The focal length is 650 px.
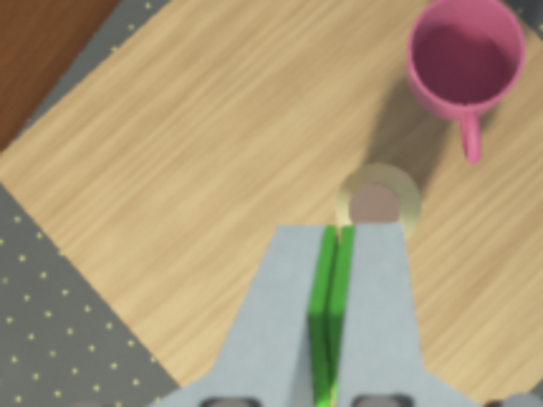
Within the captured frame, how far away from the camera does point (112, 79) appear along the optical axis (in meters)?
0.57

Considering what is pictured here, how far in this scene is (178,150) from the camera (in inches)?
21.92

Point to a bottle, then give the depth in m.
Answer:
(380,198), 0.369 m

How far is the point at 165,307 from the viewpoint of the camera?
1.849 ft

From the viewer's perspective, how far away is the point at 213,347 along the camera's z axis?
556mm

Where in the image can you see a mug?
(463, 61)

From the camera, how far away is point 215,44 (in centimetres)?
54.7
